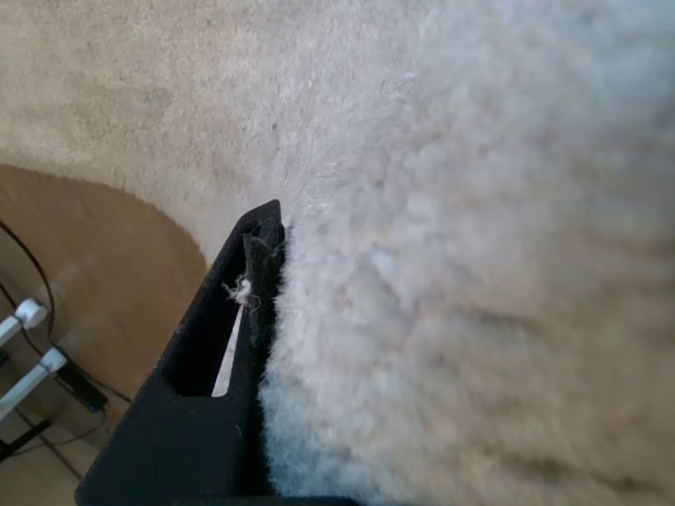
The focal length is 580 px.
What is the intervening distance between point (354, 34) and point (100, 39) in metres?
0.236

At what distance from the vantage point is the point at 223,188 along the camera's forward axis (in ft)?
1.660

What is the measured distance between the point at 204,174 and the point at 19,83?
223mm

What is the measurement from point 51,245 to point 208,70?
535 millimetres

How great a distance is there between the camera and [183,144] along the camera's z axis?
1.616 ft

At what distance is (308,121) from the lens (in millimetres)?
405

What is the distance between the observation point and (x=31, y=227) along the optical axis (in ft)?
2.698

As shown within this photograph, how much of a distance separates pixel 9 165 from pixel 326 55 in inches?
20.98

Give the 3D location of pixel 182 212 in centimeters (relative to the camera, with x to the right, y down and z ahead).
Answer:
(-15.6, -4.1, 57.0)

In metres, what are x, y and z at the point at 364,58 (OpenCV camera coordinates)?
(0.017, -0.120, 0.350)

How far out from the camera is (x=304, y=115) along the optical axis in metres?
0.404

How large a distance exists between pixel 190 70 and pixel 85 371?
3.005ft

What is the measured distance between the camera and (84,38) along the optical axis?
46.4 cm

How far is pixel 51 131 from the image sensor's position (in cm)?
58.6

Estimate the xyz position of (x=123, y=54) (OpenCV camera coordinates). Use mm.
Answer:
(-172, -159, 453)

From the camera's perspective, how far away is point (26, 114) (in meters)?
0.588

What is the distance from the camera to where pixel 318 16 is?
346mm

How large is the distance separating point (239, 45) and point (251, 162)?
102 mm
